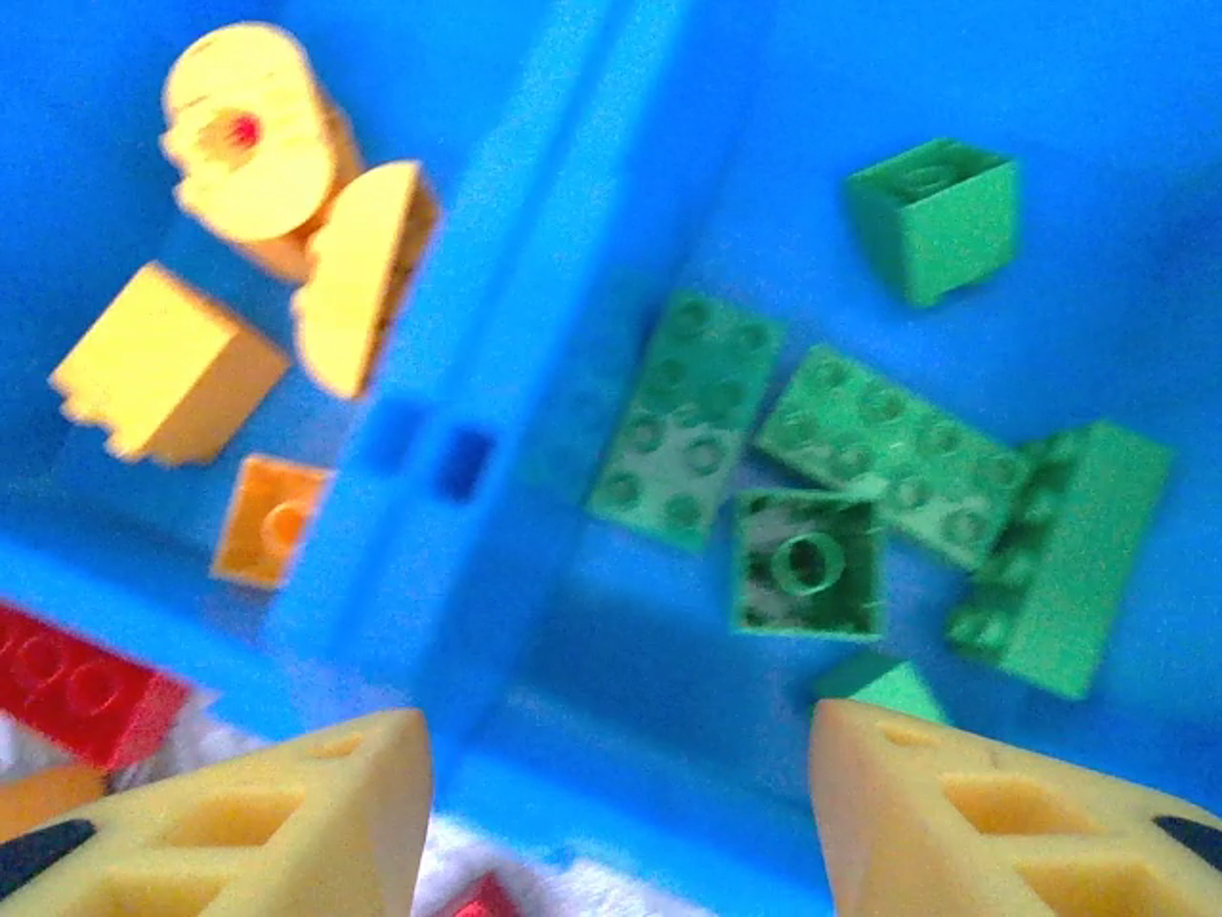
What is the true length of the green brick at pixel (1037, 616), not its size in pixels?
About 6.2cm.
